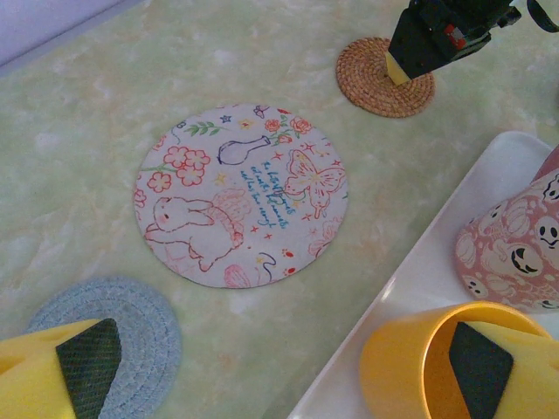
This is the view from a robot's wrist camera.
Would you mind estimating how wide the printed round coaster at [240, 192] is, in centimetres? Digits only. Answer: 18.1
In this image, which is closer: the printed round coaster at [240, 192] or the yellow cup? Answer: yellow cup
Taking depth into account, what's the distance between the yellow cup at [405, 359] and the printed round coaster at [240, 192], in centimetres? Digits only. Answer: 18.0
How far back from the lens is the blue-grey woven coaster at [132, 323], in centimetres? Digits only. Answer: 24.3
